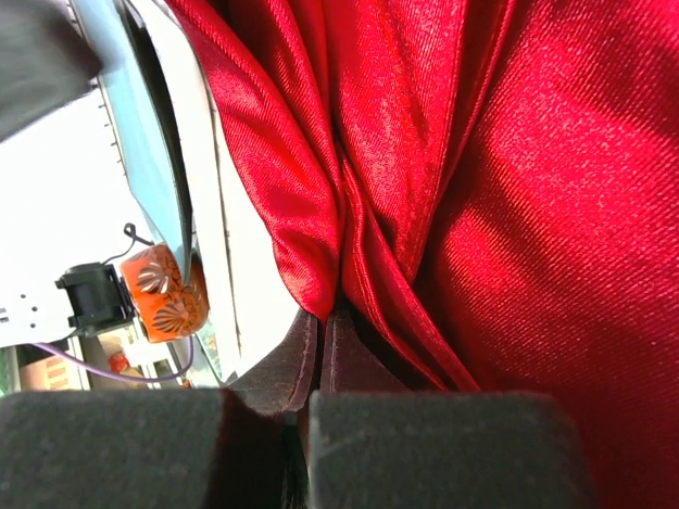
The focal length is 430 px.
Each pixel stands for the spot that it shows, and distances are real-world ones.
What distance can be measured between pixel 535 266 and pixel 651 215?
2.2 cm

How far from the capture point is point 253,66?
0.360 ft

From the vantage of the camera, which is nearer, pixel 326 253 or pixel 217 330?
pixel 326 253

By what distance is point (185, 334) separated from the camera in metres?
0.363

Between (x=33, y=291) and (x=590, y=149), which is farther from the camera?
(x=33, y=291)

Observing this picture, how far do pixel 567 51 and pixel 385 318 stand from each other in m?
0.071

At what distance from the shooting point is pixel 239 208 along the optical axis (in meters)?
0.232

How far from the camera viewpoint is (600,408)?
0.247 feet

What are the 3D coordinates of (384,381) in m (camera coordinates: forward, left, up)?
(0.082, -0.009, -0.024)

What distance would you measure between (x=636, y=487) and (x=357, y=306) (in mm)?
71

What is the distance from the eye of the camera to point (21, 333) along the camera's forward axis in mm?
458

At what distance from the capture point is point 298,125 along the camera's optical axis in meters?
0.114

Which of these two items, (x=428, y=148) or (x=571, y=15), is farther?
(x=428, y=148)

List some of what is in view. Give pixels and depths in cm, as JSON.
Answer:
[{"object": "cloth", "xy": [352, 213], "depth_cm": 11.6}, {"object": "cup", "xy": [160, 295], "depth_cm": 33.6}]

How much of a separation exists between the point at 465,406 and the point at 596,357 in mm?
54

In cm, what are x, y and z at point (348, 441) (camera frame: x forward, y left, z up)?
(3.1, -0.1, -1.4)

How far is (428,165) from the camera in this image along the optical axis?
0.304 ft

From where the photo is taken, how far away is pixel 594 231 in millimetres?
67
